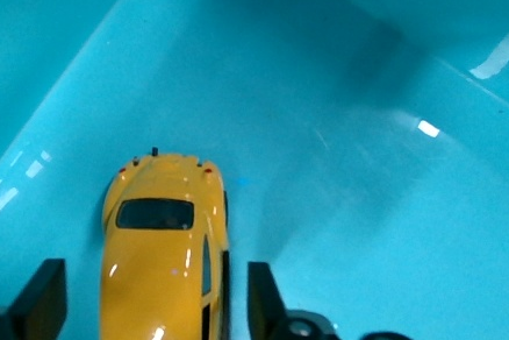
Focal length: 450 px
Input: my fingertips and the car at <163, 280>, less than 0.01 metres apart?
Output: no
